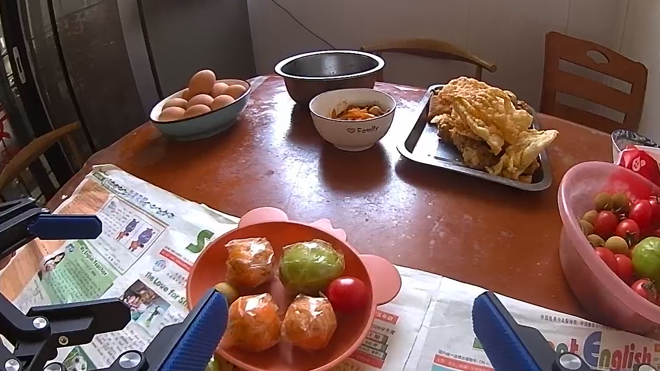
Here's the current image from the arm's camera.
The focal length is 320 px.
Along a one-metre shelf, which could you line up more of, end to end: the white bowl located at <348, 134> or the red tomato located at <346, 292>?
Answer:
The red tomato
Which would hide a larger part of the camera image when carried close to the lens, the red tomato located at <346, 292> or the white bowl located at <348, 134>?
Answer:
The white bowl
